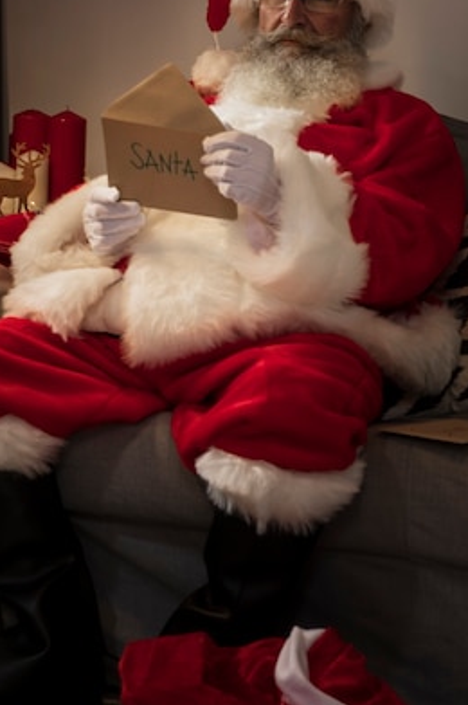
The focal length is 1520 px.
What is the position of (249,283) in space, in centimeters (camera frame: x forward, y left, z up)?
(232, -2, 10)

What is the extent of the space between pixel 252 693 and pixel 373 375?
55cm

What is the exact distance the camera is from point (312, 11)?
2707 mm

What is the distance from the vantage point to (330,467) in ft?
6.91

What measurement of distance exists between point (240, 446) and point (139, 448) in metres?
0.23

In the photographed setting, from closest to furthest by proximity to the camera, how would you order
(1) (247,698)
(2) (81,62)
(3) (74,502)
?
(1) (247,698), (3) (74,502), (2) (81,62)

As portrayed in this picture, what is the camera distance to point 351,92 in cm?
262

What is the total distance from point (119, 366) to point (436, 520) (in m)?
0.56

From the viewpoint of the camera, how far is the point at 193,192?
2.29m

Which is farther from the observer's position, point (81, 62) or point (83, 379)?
point (81, 62)

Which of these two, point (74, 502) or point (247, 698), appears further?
point (74, 502)

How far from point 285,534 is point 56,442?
402mm

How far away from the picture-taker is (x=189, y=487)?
88.4 inches

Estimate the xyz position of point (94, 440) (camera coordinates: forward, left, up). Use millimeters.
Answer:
(2322, 214, -135)

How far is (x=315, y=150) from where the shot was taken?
2.54 meters

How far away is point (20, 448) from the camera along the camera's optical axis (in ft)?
7.42

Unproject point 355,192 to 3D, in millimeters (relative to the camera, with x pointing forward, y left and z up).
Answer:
(2402, -191, 252)

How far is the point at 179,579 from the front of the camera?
7.60 ft

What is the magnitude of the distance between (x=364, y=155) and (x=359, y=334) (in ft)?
1.16

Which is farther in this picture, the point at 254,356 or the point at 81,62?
the point at 81,62

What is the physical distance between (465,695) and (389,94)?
41.8 inches

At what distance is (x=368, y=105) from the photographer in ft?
8.64

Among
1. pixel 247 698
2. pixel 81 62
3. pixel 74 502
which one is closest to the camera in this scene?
pixel 247 698
